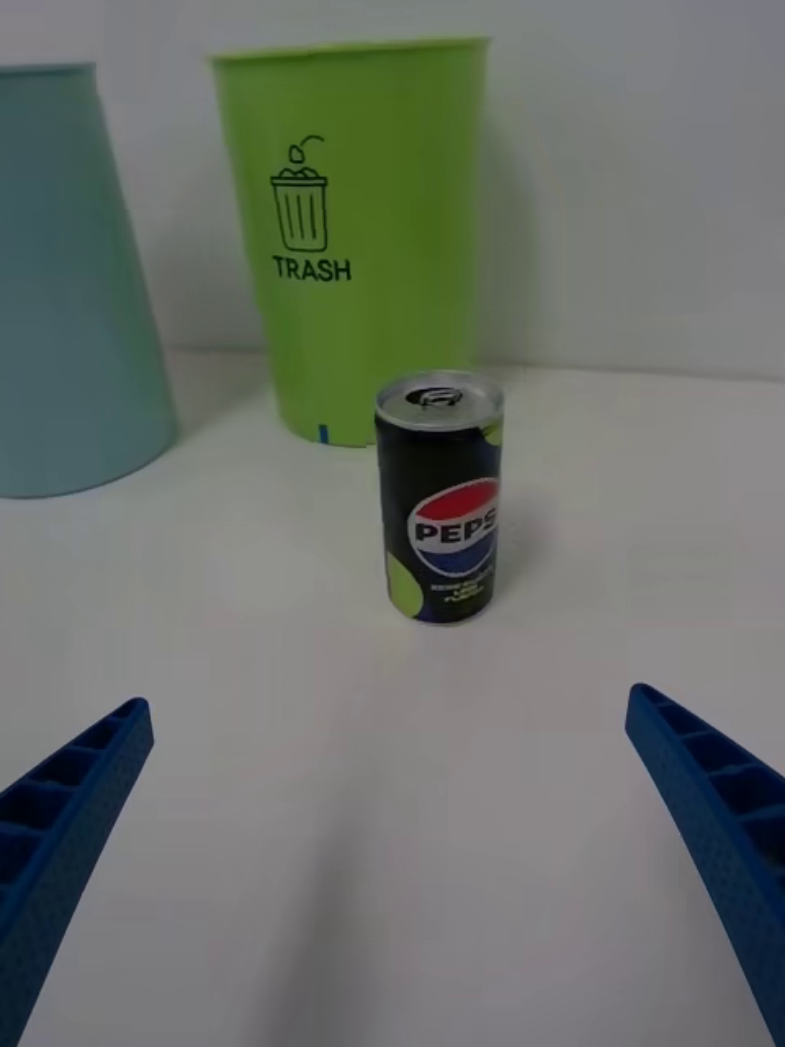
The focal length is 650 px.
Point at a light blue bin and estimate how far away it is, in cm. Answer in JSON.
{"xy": [67, 288], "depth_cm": 35.4}
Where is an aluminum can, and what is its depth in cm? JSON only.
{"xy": [437, 499], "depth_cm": 25.6}
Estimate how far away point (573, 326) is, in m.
0.51
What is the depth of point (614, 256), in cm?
46.9
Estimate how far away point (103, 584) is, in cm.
33.4
